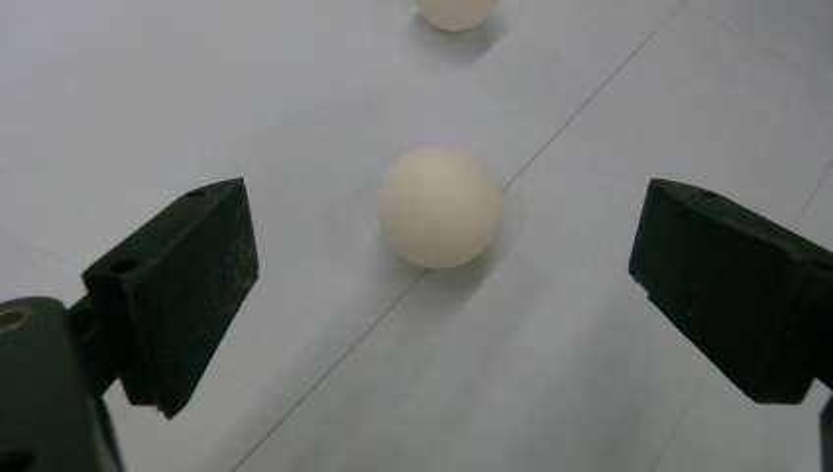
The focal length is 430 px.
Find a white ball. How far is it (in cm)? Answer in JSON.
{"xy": [441, 191], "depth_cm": 12.4}
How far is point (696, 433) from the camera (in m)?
0.132
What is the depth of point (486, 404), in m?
0.133
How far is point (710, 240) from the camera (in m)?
0.075
